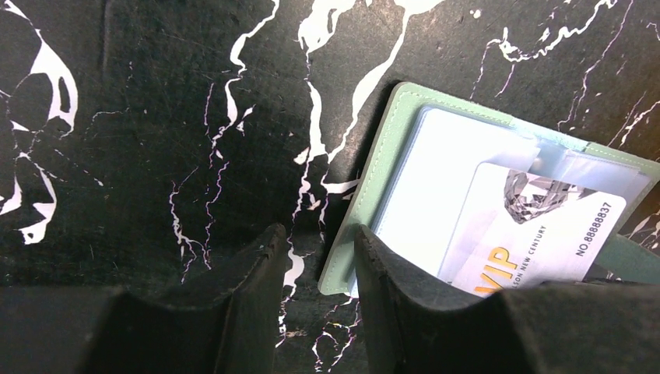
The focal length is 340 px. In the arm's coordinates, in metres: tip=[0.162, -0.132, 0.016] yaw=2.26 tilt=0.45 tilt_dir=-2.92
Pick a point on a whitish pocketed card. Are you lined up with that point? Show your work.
Whitish pocketed card: at (537, 221)
Where the gripper would land: (316, 225)
Offset right in the image: about 0.095 m
Offset up in the image: about 0.003 m
Image right, in the arm's axes = (cos(yaw), sin(yaw)) = (cos(2.26), sin(2.26)) = (-0.636, 0.772)
Image up, in the arm's axes = (-sin(yaw), cos(yaw)) = (-0.772, -0.636)
Move = offset right * image right + offset up * image up = 0.095 * (-0.636, 0.772) + 0.003 * (-0.772, -0.636) = (-0.063, 0.071) m
Target = tip + move = (0.162, -0.132) + (-0.063, 0.071) = (0.099, -0.061) m
Distance to move = sqrt((-0.063)^2 + 0.071^2) = 0.095 m
Lined up (within 0.02 m)? 0.095 >= 0.02, so no
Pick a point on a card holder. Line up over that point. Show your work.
Card holder: at (411, 97)
Where the gripper would land: (316, 225)
Offset right in the image: about 0.037 m
Offset up in the image: about 0.056 m
Image right, in the arm's axes = (cos(yaw), sin(yaw)) = (cos(2.26), sin(2.26)) = (-0.636, 0.772)
Image up, in the arm's axes = (-sin(yaw), cos(yaw)) = (-0.772, -0.636)
Move = offset right * image right + offset up * image up = 0.037 * (-0.636, 0.772) + 0.056 * (-0.772, -0.636) = (-0.067, -0.007) m
Target = tip + move = (0.162, -0.132) + (-0.067, -0.007) = (0.095, -0.139) m
Distance to move = sqrt((-0.067)^2 + (-0.007)^2) = 0.067 m
Lined up before the move (within 0.02 m)? 0.067 >= 0.02, so no
